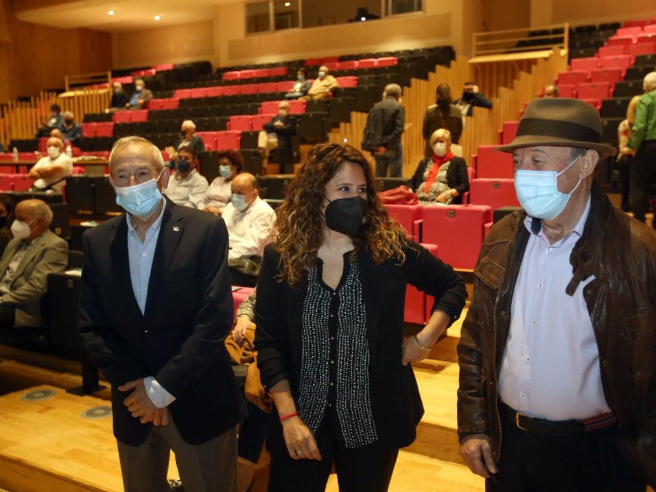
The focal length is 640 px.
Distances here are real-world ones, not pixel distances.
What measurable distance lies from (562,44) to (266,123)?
257 inches

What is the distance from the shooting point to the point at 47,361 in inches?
164

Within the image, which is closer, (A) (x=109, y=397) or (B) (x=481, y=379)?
(B) (x=481, y=379)

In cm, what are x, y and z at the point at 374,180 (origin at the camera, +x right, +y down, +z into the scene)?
(12, -17, 165)

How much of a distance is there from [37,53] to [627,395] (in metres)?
18.2

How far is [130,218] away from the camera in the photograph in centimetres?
187

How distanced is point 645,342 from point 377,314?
59cm

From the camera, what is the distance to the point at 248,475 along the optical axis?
8.08 ft

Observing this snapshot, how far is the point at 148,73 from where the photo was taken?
1648 centimetres

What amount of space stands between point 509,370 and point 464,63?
11.1m

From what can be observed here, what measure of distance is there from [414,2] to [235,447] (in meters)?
12.7

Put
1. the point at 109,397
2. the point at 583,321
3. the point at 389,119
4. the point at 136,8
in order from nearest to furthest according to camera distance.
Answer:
the point at 583,321, the point at 109,397, the point at 389,119, the point at 136,8

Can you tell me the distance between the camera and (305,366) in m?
1.55

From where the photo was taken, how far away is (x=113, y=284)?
176 cm

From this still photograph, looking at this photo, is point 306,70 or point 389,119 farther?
point 306,70

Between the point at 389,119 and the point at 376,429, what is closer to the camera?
the point at 376,429

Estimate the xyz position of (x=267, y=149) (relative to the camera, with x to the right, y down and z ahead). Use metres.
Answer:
(-0.76, -1.22, 8.07)

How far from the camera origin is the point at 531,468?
4.38 feet

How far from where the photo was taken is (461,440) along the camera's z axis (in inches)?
56.6

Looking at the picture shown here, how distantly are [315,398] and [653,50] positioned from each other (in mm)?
9318

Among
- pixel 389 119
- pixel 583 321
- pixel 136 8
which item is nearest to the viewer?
pixel 583 321

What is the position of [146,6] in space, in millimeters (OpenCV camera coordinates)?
(-4307, -5709, 15166)

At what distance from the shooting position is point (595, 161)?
4.32ft
